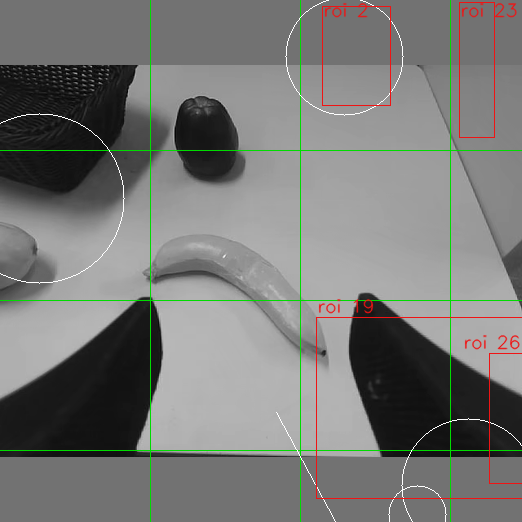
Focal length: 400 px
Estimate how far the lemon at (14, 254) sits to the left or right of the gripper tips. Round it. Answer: Left 20 centimeters.
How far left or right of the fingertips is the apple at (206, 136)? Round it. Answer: Left 5 centimeters.
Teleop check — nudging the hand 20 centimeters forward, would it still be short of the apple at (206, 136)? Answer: Yes.
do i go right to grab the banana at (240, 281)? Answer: No.
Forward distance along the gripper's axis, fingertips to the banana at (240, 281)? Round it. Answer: Roughly 21 centimeters.
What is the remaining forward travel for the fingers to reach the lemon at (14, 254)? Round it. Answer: Roughly 21 centimeters.
